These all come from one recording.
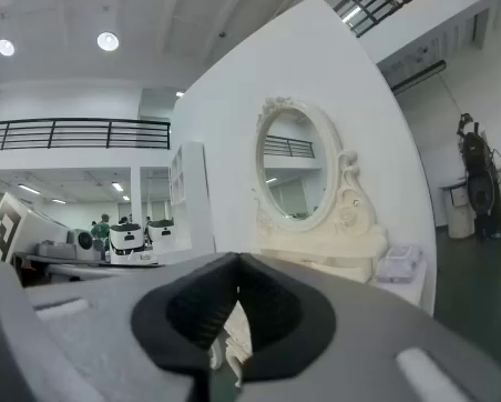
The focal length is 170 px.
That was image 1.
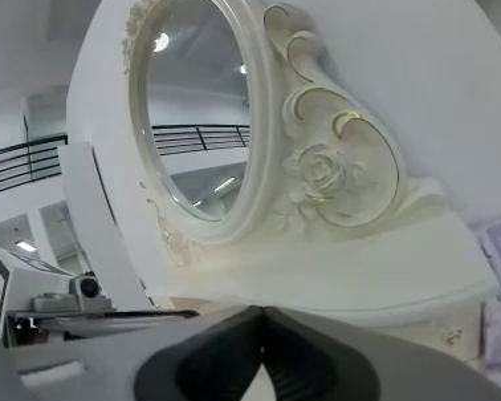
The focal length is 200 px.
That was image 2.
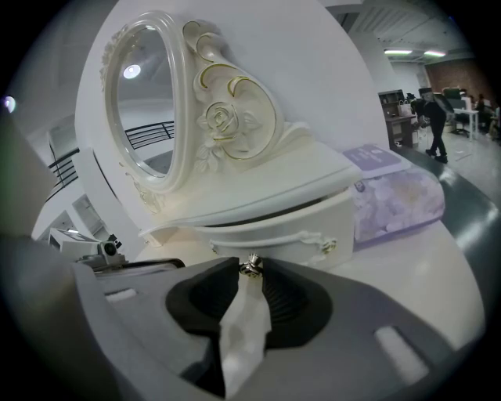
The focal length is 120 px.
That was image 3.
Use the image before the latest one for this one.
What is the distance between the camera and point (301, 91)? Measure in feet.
0.7 feet

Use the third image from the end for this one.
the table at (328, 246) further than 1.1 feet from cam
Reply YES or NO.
YES

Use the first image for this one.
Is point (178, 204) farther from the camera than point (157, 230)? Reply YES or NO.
NO

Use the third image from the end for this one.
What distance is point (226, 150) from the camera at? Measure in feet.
4.4 feet

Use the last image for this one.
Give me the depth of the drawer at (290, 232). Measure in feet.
0.3 feet

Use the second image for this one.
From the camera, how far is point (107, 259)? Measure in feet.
3.6 feet

